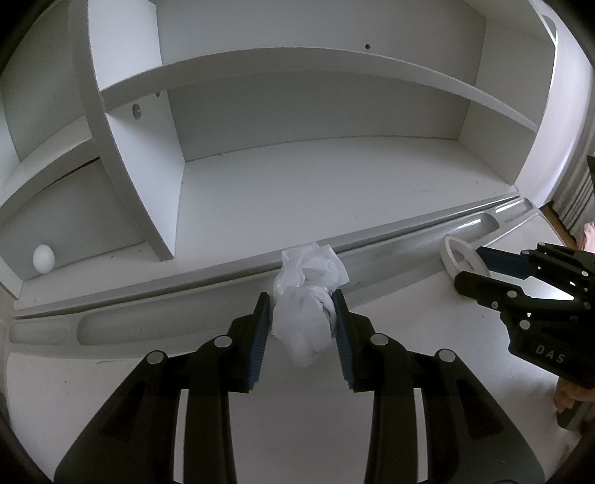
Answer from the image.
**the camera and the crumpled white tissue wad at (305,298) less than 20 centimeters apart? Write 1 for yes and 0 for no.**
1

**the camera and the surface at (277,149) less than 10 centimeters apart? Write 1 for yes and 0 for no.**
0

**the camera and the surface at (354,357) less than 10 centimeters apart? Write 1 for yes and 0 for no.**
1

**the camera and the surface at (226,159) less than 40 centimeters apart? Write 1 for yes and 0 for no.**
1

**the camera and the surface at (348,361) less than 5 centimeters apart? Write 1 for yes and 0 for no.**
0

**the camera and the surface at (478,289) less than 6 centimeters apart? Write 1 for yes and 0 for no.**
0

